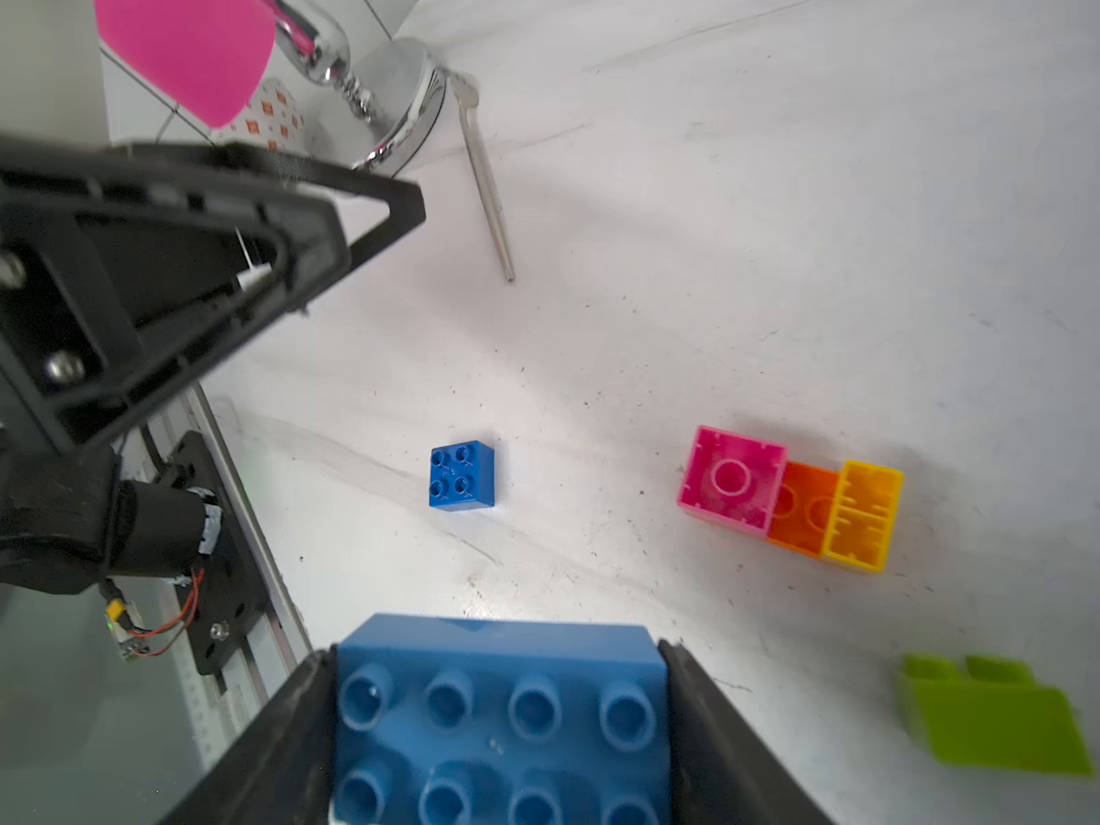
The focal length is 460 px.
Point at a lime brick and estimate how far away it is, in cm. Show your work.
Pixel: (992, 722)
Opposite edges: (991, 768), (1000, 658)
Size in the image = sqrt((1000 - 991)**2 + (768 - 658)**2) = 110 px
Real size ~ 3.0 cm
Depth = focal length * real size / size in the image = 460 * 3.0 / 110 = 12.5 cm
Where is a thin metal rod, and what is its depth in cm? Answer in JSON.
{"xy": [487, 185], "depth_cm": 33.1}
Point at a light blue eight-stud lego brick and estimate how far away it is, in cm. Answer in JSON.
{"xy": [501, 722], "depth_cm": 7.7}
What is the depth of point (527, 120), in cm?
33.7
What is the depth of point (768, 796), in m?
0.059
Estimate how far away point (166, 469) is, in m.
0.400
